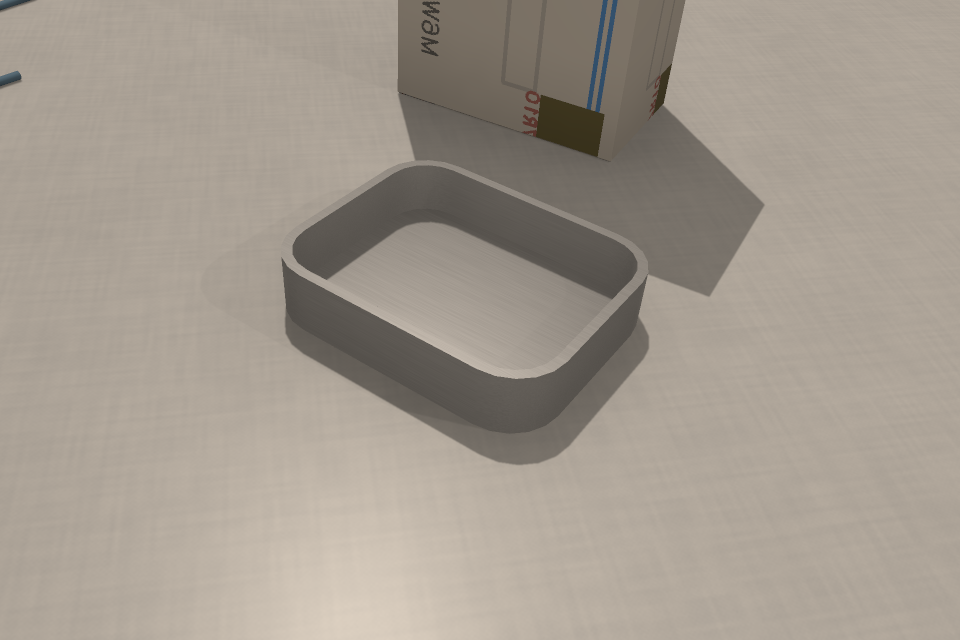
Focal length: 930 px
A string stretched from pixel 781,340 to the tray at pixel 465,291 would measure 10 centimetres.
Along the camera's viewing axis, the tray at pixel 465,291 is 28 centimetres out.
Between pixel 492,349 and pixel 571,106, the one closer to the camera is pixel 492,349.
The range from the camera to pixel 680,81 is 41 centimetres.
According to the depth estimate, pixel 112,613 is 20 centimetres from the camera.
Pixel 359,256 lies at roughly 29 centimetres from the camera.
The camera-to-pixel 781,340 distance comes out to 28 centimetres.
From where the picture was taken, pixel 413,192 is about 31 centimetres away.
